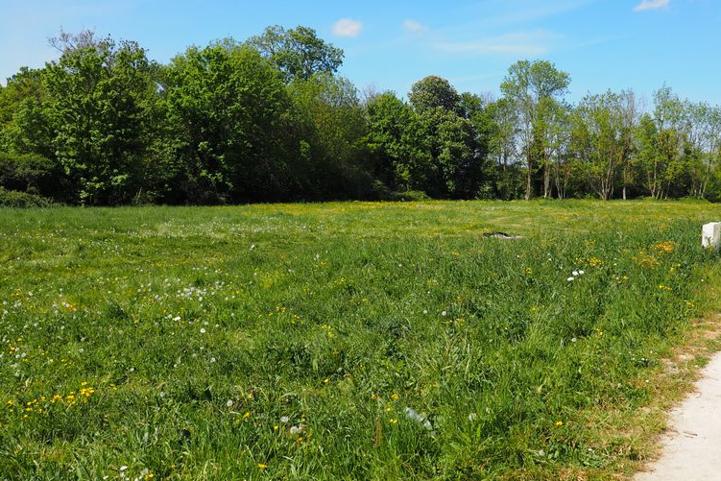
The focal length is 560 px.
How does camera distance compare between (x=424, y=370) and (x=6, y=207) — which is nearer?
(x=424, y=370)

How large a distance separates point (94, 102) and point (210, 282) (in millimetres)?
29961

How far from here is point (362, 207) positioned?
34.5 m

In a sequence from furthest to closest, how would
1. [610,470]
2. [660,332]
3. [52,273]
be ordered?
[52,273] > [660,332] > [610,470]

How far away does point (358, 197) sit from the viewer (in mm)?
54186

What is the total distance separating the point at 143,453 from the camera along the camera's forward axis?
4.50 meters

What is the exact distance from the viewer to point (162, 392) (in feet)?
20.5

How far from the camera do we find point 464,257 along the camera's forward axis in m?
11.5

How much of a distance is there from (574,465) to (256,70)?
45.7 metres

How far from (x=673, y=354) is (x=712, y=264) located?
5.72 metres

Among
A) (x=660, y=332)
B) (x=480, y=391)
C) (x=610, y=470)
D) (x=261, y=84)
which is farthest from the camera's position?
(x=261, y=84)

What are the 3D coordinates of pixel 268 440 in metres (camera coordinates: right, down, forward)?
(-0.71, 1.56, 4.57)

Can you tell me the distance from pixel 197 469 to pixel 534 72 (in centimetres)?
6383

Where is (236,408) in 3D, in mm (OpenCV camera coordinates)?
(-1169, 1600, 5573)

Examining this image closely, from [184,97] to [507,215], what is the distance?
83.6ft

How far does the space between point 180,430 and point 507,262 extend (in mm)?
7170

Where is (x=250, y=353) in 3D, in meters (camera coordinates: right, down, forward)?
(-1.35, 1.39, 7.16)

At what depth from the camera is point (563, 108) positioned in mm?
59541

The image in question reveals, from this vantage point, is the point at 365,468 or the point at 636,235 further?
the point at 636,235

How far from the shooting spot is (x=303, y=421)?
4977 millimetres

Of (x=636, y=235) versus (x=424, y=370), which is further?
(x=636, y=235)

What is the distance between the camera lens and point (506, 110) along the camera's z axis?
60883mm

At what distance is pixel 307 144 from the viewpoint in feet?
167
